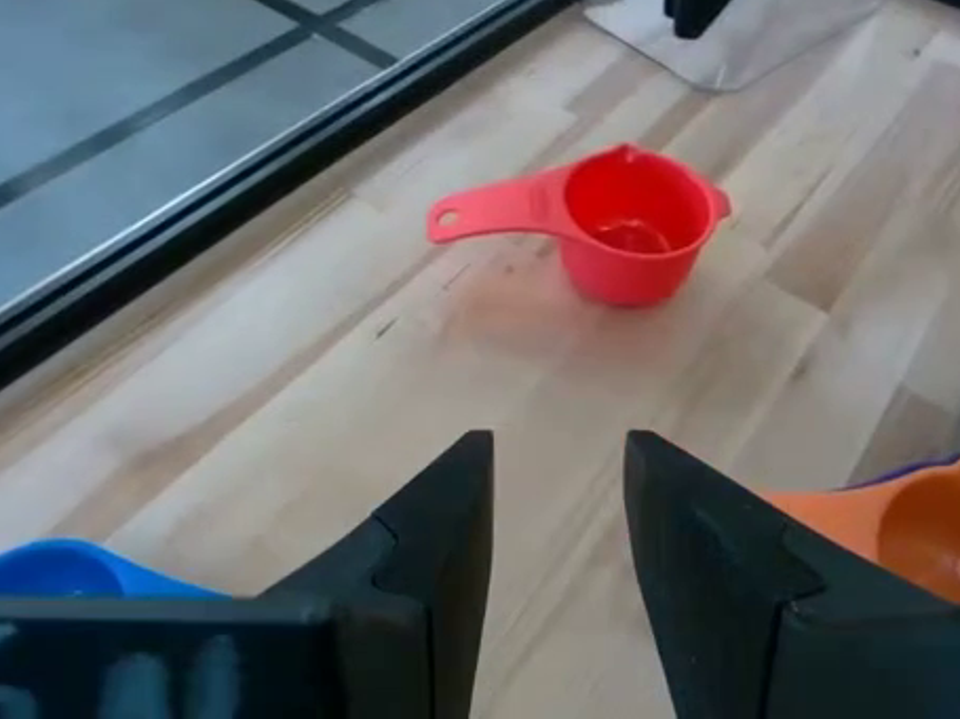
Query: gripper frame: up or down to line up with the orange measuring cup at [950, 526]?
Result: The gripper should go down.
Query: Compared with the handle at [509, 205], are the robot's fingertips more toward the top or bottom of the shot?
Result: The robot's fingertips are closer to the bottom edge than the handle at [509, 205].
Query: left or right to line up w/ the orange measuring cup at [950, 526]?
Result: Right!
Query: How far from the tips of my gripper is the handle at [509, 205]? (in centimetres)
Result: Close to 23.3 centimetres.
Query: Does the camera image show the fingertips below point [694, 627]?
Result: No.
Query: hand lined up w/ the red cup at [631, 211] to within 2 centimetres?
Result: no
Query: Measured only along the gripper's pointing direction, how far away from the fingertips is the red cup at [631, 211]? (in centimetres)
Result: Approx. 26.7 centimetres.
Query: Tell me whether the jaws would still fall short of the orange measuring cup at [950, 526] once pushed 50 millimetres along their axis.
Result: yes
